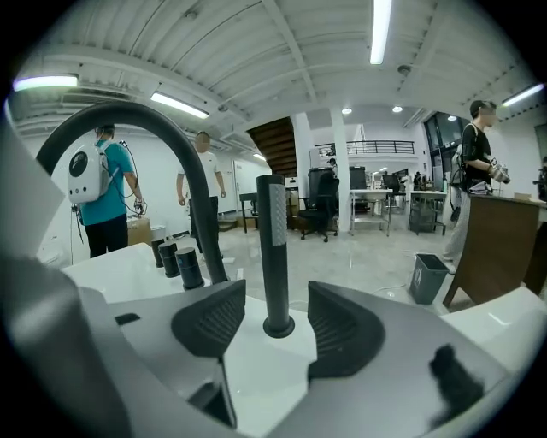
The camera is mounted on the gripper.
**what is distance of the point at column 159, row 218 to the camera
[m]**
It's roughly 2.505 m from the lens.

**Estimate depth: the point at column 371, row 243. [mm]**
Maybe 1716 mm.

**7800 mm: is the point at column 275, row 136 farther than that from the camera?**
Nope.

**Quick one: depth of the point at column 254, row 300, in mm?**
Depth: 205 mm.

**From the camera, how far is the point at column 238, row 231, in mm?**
Maybe 3092 mm.

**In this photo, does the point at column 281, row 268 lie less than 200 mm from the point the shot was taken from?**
Yep.

